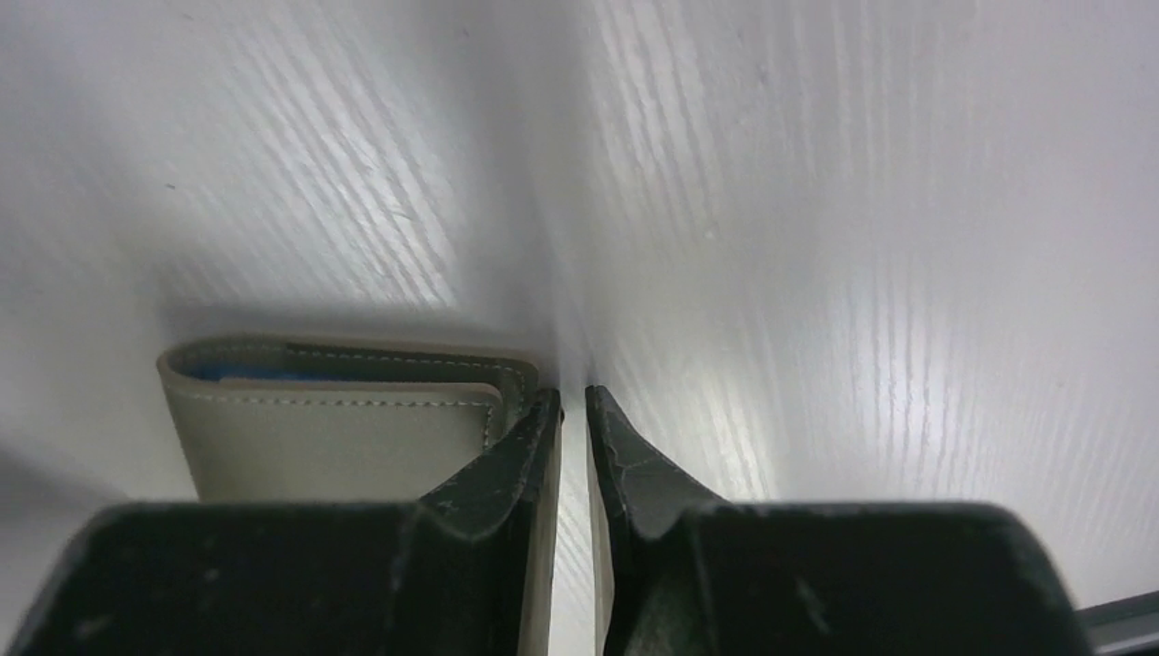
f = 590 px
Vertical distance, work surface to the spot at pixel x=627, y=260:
0.00 m
